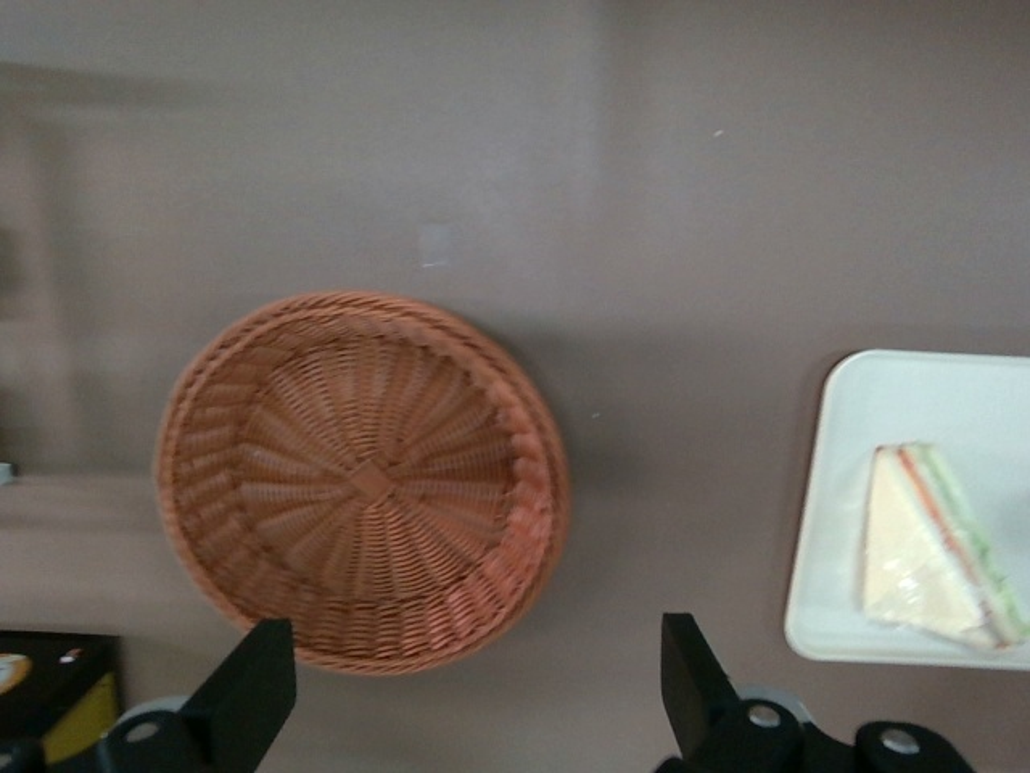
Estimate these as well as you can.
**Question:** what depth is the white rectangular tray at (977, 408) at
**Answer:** 48.7 cm.

